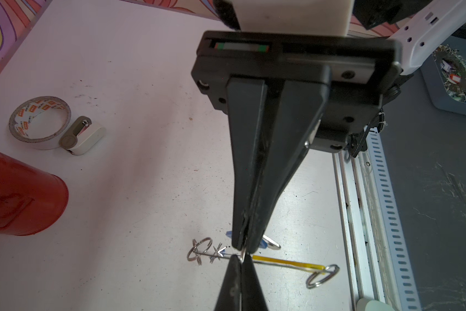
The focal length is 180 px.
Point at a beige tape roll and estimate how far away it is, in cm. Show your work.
Position in the image: (39, 120)
Opposite edges: (28, 144), (50, 96)
Size in pixels = sqrt((50 - 28)^2 + (144 - 96)^2) = 53 px
True size: about 9.2 cm
Distance from the camera = focal length * true size / size in pixels = 180 * 9.2 / 53 = 31.2 cm
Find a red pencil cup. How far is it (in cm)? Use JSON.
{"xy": [21, 204], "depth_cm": 23.3}
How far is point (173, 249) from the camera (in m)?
0.303
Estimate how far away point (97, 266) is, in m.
0.280
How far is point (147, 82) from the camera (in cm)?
41.1
